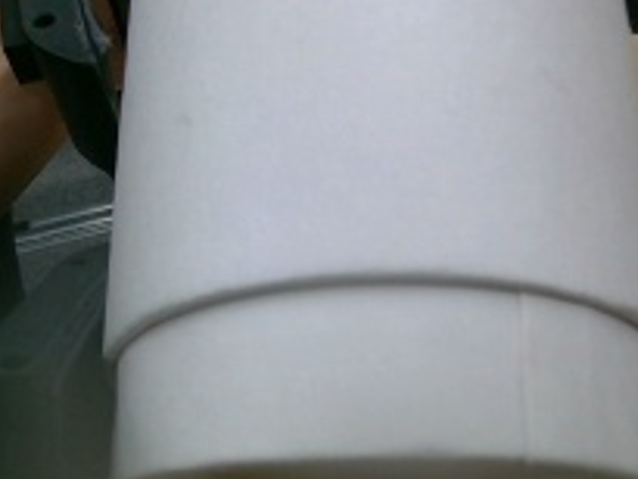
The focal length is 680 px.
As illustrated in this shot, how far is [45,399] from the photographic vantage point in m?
0.06

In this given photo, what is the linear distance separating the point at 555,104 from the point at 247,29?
0.03 meters

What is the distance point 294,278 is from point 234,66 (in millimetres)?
21

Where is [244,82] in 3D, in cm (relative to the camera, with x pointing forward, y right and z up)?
(6.0, -0.7, 1.4)

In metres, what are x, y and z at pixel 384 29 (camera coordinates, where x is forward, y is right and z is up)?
(0.058, 0.006, 0.018)

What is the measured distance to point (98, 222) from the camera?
1409 millimetres

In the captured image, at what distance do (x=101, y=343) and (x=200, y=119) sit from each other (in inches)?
1.00

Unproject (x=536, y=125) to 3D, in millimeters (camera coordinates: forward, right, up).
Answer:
(58, 19, 10)

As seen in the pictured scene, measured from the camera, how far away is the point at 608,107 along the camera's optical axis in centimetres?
6.6

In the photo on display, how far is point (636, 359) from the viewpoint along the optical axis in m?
0.06

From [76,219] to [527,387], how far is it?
1471 mm

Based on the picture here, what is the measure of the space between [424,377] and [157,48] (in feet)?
0.14

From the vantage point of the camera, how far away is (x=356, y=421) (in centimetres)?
4.9

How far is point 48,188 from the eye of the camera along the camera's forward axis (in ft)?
5.03

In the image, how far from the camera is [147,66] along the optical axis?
70mm

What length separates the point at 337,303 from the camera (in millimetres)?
51

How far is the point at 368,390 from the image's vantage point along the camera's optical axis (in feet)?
0.16
